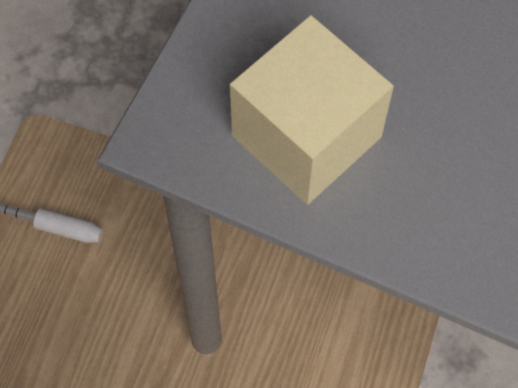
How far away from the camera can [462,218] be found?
0.399 metres

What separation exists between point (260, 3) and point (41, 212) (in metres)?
0.291

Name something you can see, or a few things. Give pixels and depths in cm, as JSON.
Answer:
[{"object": "plug", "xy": [57, 223], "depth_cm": 67.5}]

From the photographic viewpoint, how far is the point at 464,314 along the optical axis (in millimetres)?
384

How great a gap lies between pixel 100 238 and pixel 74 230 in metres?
0.018

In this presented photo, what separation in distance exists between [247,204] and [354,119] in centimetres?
5.6

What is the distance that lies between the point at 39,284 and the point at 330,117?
35.1 centimetres

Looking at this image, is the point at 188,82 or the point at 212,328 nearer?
the point at 188,82

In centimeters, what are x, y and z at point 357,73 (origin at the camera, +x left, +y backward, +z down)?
(-3.4, -37.7, -4.1)

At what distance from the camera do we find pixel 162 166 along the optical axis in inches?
16.01

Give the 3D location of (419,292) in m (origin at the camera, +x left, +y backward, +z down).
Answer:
(-0.057, -0.387, 0.035)

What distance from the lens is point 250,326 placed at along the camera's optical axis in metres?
0.663

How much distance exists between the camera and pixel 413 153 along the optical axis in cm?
40.9

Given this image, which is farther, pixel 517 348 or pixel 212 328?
pixel 212 328

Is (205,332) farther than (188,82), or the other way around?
(205,332)

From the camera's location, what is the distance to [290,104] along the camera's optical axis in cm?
37.2

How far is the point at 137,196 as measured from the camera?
0.696 m

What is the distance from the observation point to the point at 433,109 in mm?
416
